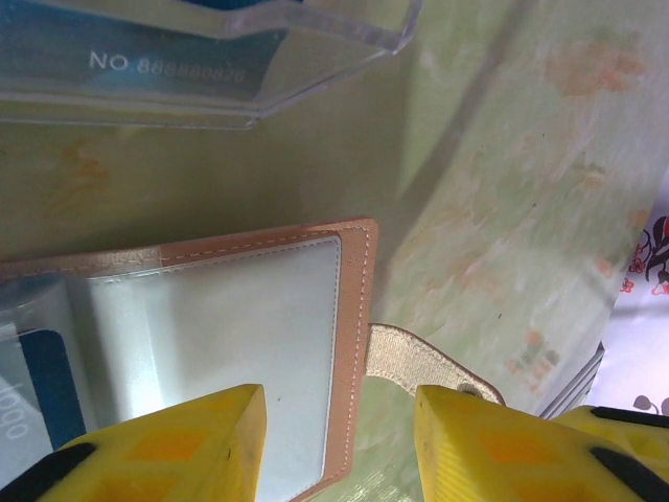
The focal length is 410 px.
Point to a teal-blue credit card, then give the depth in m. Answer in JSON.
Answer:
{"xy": [47, 390], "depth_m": 0.076}

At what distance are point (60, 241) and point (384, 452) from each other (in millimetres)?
190

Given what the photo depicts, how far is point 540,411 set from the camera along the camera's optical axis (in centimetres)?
44.5

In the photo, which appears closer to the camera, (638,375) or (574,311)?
(574,311)

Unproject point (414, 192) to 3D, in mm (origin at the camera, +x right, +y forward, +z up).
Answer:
(30, 154, 22)

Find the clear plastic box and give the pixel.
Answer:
[315,63]

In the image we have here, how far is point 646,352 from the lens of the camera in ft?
1.793

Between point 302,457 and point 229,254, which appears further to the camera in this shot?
point 302,457

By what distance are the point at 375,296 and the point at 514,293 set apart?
144 mm

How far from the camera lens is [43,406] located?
76 millimetres

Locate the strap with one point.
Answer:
[418,361]

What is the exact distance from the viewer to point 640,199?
1.350 feet

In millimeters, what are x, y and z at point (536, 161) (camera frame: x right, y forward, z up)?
(107, 216, 47)

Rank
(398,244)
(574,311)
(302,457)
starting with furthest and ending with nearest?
(574,311)
(398,244)
(302,457)

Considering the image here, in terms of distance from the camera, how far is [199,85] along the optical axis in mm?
81

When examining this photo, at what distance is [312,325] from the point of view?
0.116 meters

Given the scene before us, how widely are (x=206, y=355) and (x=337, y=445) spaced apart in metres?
0.072

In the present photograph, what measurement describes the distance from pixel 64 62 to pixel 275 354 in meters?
0.079

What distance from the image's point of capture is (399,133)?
13.7cm

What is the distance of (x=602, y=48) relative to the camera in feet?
0.731
